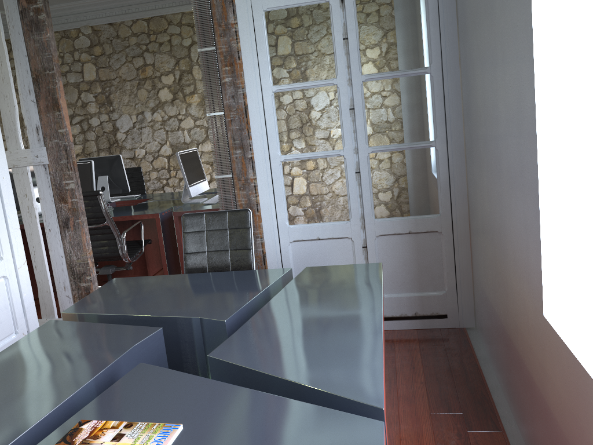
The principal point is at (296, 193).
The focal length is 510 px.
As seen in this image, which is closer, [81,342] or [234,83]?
[81,342]

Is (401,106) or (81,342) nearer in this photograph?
(81,342)

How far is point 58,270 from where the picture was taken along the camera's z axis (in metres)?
3.71

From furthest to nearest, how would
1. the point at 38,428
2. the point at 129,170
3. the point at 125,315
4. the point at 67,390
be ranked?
the point at 129,170
the point at 125,315
the point at 67,390
the point at 38,428

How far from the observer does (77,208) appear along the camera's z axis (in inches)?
142

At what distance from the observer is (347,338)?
1739 millimetres

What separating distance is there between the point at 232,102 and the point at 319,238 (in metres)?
1.01

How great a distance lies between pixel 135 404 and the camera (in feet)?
4.81

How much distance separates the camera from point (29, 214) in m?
3.67

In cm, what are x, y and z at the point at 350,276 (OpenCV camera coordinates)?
(25, 38, 238)

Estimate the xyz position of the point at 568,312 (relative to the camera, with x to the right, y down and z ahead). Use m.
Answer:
(0.89, 0.39, 1.68)

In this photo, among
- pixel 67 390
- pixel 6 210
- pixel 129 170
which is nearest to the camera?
pixel 67 390

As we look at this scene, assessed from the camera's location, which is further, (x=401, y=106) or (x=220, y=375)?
(x=401, y=106)

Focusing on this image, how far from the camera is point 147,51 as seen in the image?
20.6 feet

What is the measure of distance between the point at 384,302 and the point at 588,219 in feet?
5.87

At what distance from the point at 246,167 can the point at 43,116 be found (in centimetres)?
149

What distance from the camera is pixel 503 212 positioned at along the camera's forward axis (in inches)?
85.2

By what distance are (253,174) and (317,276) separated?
3.42 feet

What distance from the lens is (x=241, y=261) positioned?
2.97m

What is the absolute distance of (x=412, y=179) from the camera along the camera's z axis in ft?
10.2

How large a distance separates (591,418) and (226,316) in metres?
1.28

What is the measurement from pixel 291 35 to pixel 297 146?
671 millimetres

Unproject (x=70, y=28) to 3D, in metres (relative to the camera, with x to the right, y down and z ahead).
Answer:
(-2.81, -2.05, 6.38)
